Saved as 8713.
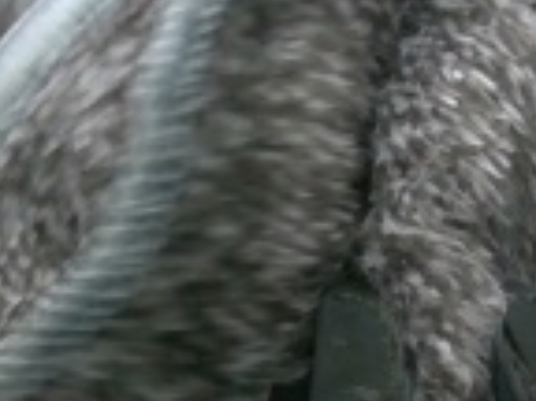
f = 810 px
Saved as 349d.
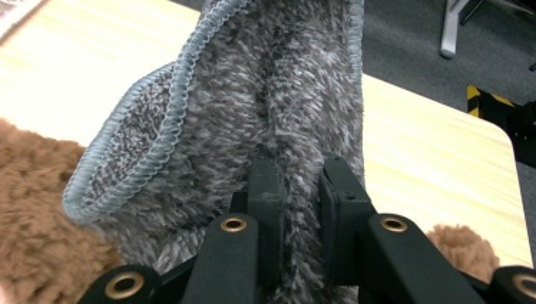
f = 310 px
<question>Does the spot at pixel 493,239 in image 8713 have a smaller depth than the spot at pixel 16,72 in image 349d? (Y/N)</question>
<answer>Y</answer>
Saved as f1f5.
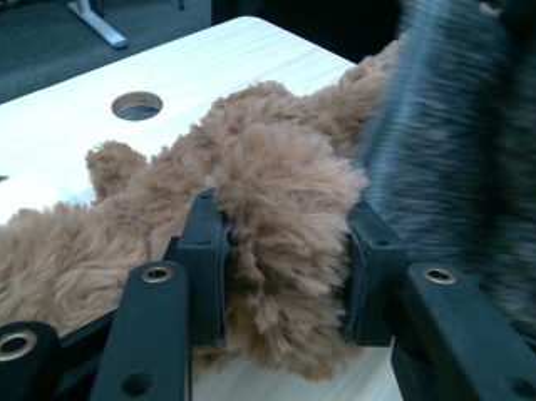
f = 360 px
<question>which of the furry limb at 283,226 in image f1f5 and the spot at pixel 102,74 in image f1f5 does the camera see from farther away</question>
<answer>the spot at pixel 102,74 in image f1f5</answer>
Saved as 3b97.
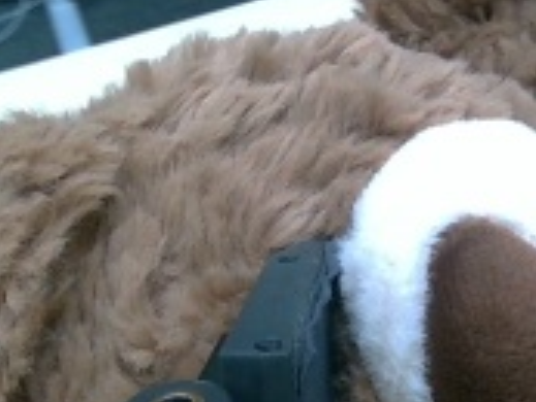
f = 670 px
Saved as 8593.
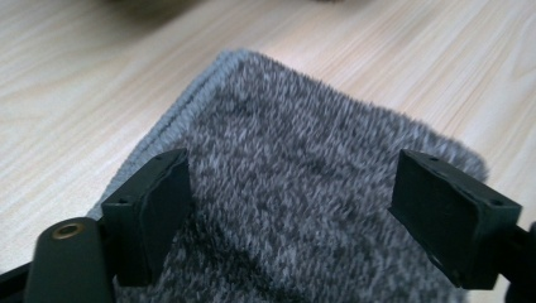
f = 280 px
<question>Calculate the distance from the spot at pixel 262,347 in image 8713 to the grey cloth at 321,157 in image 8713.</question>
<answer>0.027 meters</answer>
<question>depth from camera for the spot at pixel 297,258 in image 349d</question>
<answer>0.085 meters</answer>
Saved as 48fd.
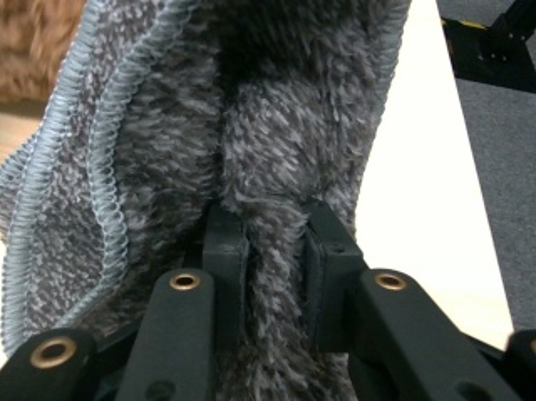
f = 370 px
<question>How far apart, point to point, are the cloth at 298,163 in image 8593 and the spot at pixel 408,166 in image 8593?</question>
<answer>0.045 meters</answer>
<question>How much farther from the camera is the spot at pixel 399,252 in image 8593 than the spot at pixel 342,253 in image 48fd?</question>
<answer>0.025 meters</answer>
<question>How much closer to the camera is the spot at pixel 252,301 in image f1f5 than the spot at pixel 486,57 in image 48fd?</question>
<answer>1.322 meters</answer>
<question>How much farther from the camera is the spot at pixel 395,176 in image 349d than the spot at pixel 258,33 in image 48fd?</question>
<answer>0.239 meters</answer>
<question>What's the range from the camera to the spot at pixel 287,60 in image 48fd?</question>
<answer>0.081 meters</answer>
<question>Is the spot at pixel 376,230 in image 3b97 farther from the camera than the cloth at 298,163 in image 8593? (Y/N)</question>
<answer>N</answer>
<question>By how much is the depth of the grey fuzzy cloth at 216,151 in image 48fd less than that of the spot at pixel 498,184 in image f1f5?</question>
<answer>0.061 meters</answer>
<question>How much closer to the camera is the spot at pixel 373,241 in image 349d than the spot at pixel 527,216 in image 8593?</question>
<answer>0.064 meters</answer>
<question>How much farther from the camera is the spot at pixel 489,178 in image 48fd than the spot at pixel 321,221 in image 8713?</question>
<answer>1.014 meters</answer>
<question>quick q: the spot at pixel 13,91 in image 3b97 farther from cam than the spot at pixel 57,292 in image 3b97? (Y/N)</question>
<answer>Y</answer>
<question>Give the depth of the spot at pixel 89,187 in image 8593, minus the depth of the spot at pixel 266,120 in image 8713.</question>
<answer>0.021 meters</answer>
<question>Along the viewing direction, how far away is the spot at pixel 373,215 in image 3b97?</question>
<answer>0.096 meters</answer>
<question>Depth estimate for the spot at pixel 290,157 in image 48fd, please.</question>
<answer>0.082 meters</answer>
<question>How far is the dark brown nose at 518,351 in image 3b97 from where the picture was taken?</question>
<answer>0.080 meters</answer>
